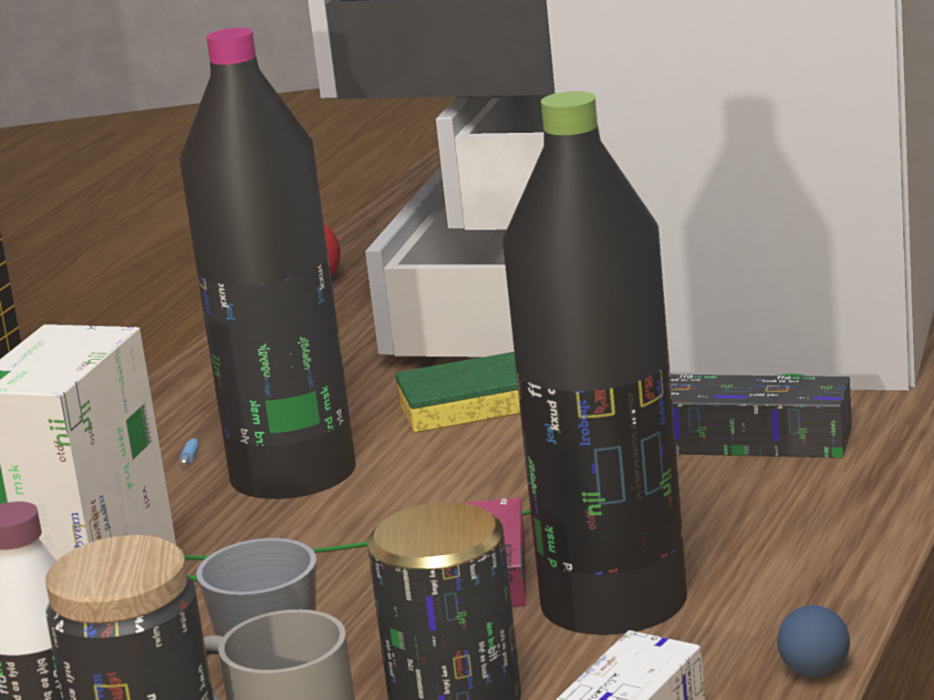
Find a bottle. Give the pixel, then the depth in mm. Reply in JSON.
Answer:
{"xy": [264, 282], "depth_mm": 1523}

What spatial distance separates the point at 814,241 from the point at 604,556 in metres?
0.37

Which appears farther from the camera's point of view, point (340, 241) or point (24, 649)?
point (340, 241)

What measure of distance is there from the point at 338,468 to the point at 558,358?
12.95 inches

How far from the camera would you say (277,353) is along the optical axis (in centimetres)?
154.2

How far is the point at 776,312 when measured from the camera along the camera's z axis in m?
1.65

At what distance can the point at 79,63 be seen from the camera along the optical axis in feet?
16.15

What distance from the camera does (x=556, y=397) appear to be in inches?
51.70

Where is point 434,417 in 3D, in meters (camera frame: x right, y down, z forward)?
(-0.023, 0.048, 1.657)

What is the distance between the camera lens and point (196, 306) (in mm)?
3824

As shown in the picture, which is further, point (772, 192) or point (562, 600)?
point (772, 192)

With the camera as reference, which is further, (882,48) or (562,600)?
(882,48)

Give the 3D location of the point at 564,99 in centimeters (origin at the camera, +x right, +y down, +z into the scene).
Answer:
(5.3, -13.7, 128.7)

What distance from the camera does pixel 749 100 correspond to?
1.59 m

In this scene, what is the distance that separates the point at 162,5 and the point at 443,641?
12.461ft

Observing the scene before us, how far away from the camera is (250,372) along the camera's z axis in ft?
5.08

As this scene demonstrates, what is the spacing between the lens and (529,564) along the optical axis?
1456mm

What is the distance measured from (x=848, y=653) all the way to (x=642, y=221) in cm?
26.9

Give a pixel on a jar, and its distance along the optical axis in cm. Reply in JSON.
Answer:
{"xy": [126, 622], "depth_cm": 115.1}
